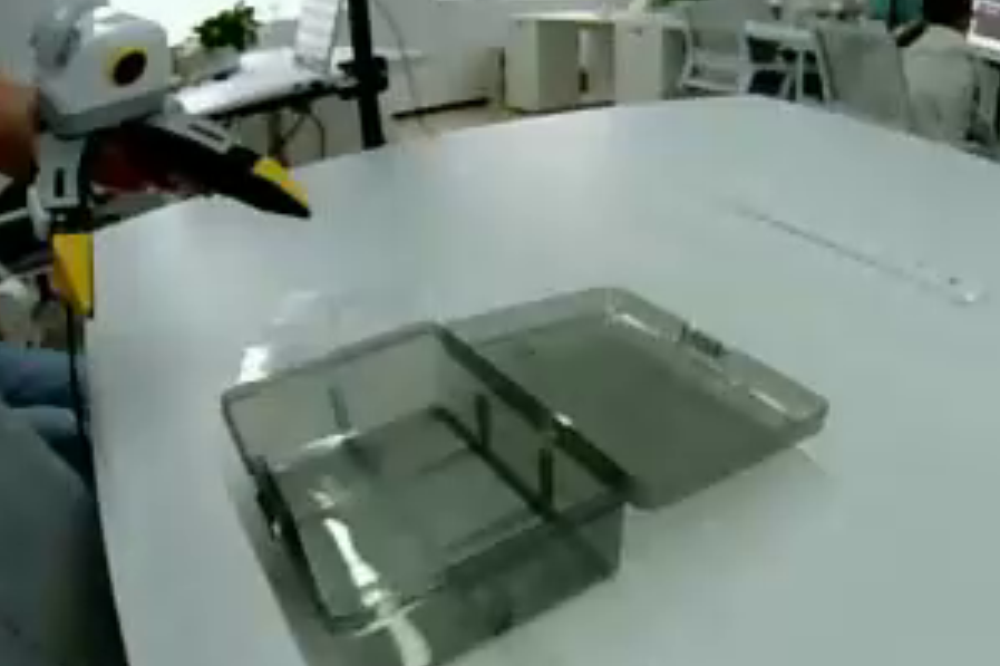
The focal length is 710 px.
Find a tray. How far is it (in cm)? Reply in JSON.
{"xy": [436, 513], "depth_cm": 30.3}
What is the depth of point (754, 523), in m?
0.297
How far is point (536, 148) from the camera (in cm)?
84.1
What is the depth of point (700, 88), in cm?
351.8
